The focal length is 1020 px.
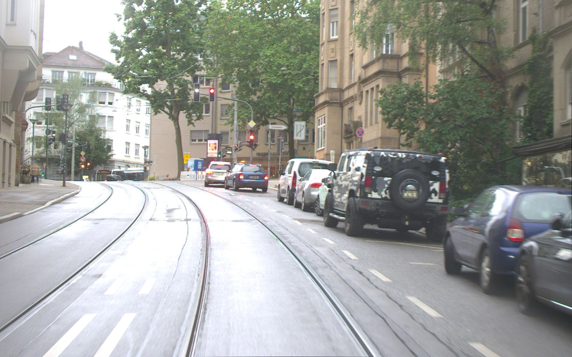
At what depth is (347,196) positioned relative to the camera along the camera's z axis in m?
24.0

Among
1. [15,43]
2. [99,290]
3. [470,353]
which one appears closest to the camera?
[470,353]

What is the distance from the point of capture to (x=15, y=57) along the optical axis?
41910mm

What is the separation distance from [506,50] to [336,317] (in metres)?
21.5

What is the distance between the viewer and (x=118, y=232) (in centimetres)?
2065

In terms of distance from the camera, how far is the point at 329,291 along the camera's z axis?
1188 centimetres

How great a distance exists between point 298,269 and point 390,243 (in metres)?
5.85

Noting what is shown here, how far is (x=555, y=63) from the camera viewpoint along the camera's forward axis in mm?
31927

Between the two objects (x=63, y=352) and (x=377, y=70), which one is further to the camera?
(x=377, y=70)

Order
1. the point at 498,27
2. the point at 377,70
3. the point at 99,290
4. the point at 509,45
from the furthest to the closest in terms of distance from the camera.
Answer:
the point at 377,70, the point at 509,45, the point at 498,27, the point at 99,290

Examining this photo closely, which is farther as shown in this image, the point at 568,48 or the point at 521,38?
the point at 521,38

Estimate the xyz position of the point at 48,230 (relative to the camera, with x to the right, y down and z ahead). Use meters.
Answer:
(-4.85, 1.13, 21.01)

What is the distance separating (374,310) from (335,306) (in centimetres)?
40

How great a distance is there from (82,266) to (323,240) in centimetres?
624

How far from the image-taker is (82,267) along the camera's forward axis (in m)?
14.2

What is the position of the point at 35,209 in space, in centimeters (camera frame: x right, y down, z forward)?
(-693, 96, 2843)

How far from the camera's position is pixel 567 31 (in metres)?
28.0

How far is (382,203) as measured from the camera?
70.6 feet

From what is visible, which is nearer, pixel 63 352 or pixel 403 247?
pixel 63 352

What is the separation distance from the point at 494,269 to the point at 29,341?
19.8ft

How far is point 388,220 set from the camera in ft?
71.8

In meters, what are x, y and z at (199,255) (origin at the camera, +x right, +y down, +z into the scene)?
(-1.33, 1.26, 16.06)

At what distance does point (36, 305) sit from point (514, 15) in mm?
28984
